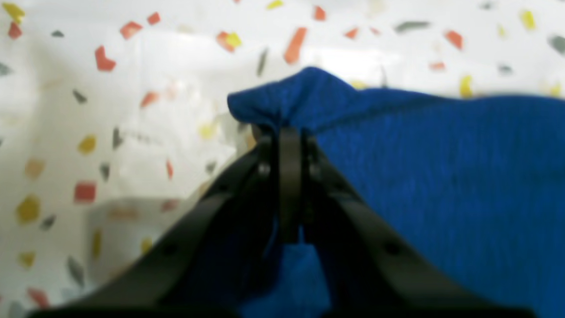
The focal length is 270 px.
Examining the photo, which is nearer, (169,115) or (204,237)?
(204,237)

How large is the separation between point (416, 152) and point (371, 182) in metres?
0.027

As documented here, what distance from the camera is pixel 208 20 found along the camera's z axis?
0.438 ft

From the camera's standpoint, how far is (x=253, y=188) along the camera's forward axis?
0.089 metres

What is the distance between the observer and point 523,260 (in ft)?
0.445

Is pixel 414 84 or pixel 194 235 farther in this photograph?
pixel 414 84

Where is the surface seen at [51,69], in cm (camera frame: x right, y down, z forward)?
(-10.9, -4.2, 12.7)

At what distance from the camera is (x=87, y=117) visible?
0.128 metres

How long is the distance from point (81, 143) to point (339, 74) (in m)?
0.129

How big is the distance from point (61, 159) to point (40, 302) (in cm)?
6.7

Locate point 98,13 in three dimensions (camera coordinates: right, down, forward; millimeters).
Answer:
(-90, -71, 131)

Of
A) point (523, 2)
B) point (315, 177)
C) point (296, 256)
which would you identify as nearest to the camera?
point (315, 177)

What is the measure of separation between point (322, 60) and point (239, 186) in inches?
3.29

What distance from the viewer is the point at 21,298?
4.80 inches

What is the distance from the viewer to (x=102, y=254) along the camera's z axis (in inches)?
4.97

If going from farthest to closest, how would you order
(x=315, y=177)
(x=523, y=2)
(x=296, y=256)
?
1. (x=523, y=2)
2. (x=296, y=256)
3. (x=315, y=177)

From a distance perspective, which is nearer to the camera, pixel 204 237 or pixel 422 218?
pixel 204 237

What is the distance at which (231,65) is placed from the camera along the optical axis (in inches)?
5.24

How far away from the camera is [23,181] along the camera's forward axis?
0.407 feet

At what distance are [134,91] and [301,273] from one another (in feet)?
0.381

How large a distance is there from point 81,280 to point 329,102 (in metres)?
0.144

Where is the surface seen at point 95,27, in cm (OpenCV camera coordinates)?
(-9.0, -6.4, 13.0)

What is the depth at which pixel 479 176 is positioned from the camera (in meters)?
0.134
